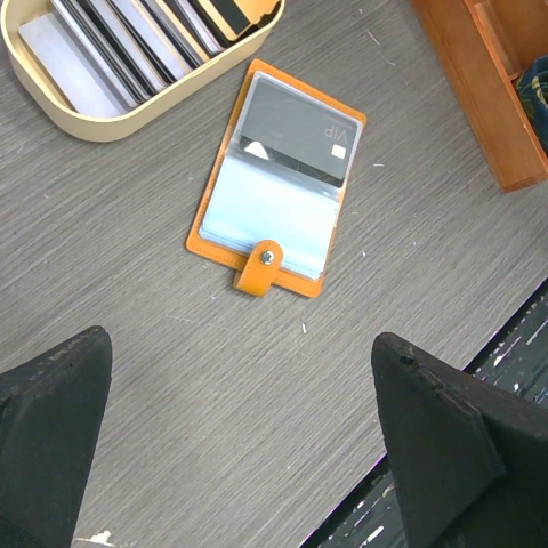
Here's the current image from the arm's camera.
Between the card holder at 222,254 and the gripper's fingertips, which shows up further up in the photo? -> The card holder at 222,254.
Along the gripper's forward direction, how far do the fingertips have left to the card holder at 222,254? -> 6.0 inches.
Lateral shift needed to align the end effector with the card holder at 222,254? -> 0.6 inches left.
